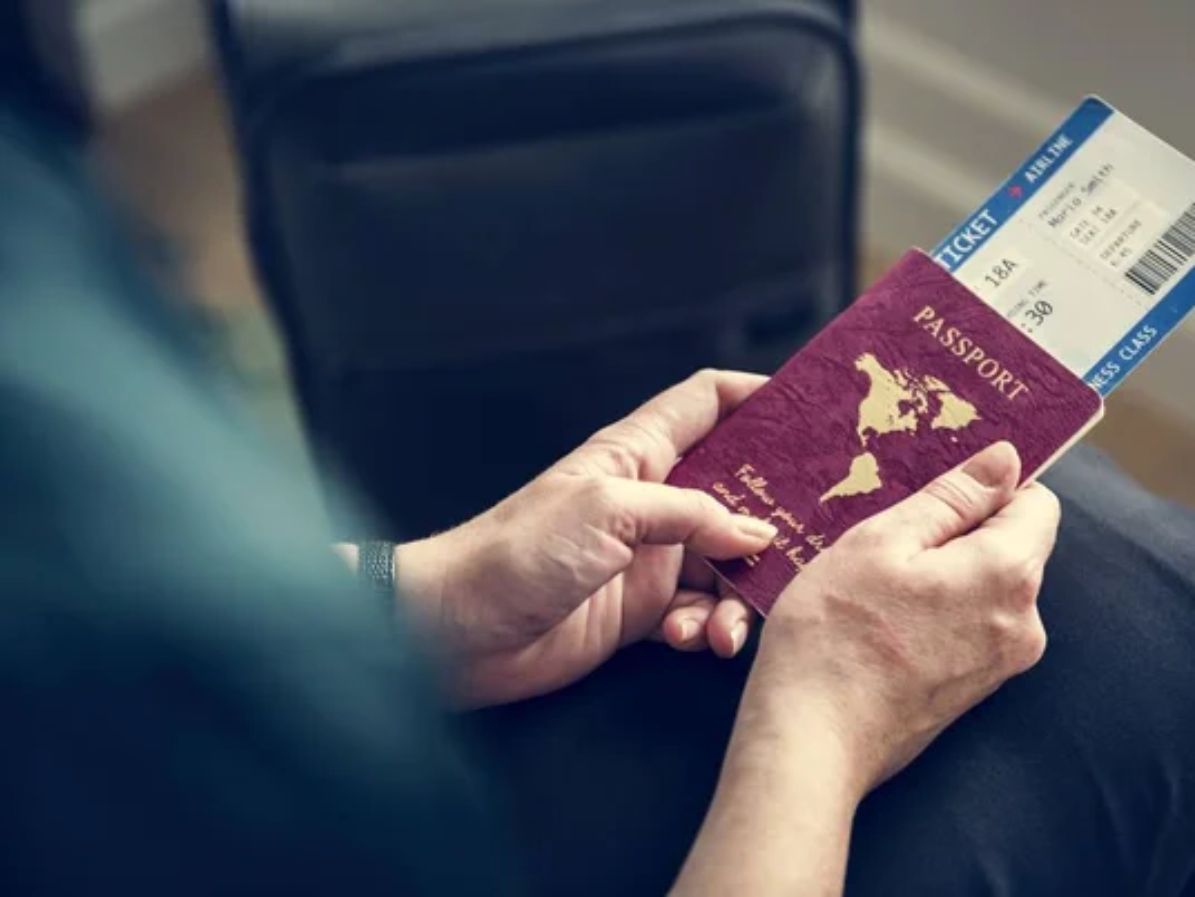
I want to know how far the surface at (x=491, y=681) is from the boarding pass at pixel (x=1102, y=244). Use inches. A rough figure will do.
11
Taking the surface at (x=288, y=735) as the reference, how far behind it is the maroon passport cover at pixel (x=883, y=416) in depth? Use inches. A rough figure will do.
7
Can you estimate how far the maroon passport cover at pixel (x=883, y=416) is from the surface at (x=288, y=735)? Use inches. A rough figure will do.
11
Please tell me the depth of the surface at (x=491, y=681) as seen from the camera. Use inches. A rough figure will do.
34
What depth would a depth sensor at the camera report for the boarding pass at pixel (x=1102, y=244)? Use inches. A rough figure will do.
34
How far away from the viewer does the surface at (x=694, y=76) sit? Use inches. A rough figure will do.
42
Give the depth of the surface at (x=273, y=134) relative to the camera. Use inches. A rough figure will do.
41
